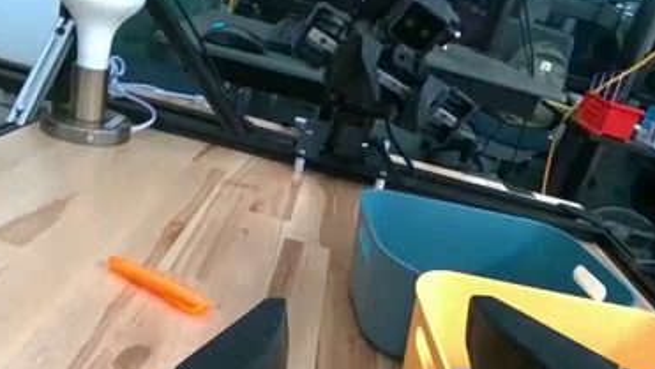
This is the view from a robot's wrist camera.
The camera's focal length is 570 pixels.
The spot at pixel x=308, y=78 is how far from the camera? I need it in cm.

102.7 centimetres

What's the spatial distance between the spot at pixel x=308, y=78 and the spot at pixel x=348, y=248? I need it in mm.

534 millimetres

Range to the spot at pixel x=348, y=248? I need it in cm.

55.8 centimetres

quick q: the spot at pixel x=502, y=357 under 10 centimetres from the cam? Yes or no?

yes

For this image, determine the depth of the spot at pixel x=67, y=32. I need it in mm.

654 millimetres

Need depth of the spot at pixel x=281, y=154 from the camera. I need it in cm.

75.4 centimetres

